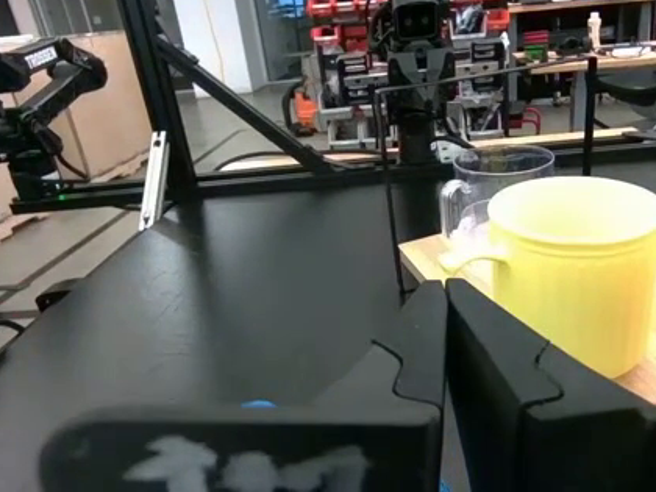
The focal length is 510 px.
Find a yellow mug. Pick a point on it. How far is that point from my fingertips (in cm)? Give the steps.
Where the fingertips would meet: pixel (441, 298), depth ≈ 10.9 cm
Yellow mug: pixel (555, 213), depth ≈ 24.9 cm
Forward = object depth - fingertip depth = 24.9 - 10.9 = 14.0 cm
Right of the fingertips ≈ 6.9 cm
Down from the fingertips ≈ -1.8 cm
Straight-line distance = √(forward² + right² + down²) = √(14.0² + 6.9² + (-1.8)²) = 15.7 cm
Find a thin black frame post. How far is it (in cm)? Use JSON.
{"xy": [142, 2], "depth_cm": 65.8}
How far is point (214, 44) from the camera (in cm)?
481.8
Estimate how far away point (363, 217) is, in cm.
61.4
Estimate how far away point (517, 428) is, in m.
0.060
